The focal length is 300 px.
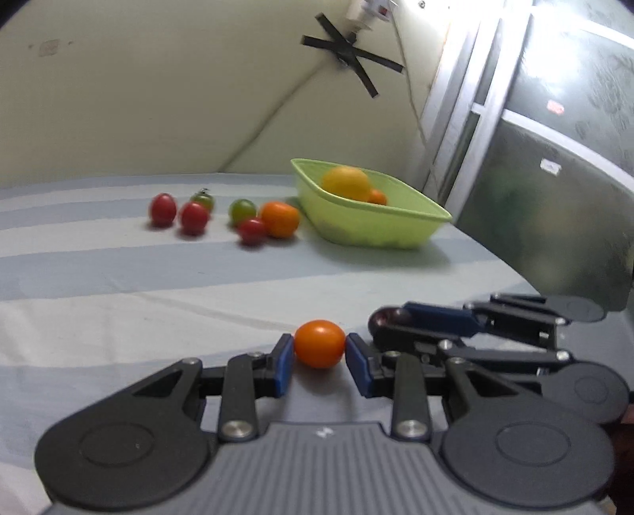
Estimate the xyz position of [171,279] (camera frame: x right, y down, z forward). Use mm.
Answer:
(-111, 6, 196)

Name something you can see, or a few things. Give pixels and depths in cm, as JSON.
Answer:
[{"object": "small orange tomato", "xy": [319, 344], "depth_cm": 14.1}]

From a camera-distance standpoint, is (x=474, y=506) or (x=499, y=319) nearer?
(x=474, y=506)

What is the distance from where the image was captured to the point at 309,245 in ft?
0.95

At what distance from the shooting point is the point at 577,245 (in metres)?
0.38

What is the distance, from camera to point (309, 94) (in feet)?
1.50

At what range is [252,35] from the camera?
345mm

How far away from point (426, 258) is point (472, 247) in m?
0.14

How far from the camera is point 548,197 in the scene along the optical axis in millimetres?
413

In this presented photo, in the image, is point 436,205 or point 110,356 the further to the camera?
point 436,205

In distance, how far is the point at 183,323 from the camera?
167 mm

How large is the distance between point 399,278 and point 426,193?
1.603 ft

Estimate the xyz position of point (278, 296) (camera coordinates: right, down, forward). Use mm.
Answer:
(-33, 18, 213)

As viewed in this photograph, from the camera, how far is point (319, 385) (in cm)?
15.8

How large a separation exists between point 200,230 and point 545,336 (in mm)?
277

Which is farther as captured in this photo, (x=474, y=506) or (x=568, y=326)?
(x=568, y=326)

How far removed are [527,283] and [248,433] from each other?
17.77 inches

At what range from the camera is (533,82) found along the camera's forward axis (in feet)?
1.25
